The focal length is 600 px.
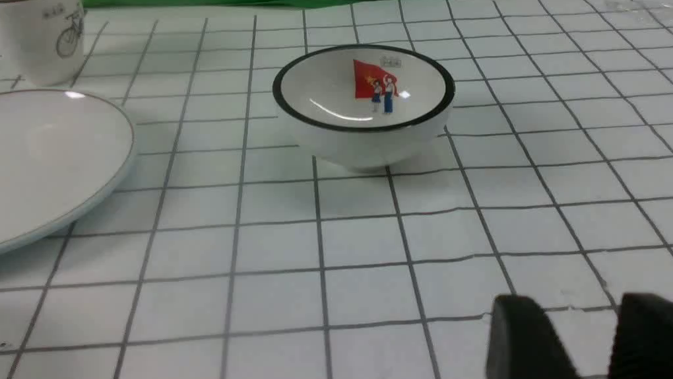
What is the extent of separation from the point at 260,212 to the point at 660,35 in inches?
16.64

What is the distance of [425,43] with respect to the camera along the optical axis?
0.542 meters

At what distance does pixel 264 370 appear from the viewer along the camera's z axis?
0.272 m

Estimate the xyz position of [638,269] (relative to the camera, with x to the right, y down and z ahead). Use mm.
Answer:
(160, 43, 314)

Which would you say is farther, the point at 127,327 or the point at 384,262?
the point at 384,262

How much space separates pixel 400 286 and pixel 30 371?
0.176 meters

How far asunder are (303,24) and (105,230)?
0.311 meters

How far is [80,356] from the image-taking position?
0.924ft

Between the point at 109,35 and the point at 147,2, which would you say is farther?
the point at 147,2

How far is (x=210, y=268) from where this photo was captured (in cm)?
32.4

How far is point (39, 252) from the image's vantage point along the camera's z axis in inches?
13.29

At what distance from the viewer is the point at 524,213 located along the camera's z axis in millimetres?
352

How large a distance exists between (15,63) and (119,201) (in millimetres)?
187

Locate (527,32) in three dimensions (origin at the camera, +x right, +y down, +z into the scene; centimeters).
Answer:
(18.0, -14.8, 55.7)

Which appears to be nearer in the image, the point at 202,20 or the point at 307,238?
the point at 307,238

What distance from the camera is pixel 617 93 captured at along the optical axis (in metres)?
0.464

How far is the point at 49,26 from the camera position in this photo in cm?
45.5
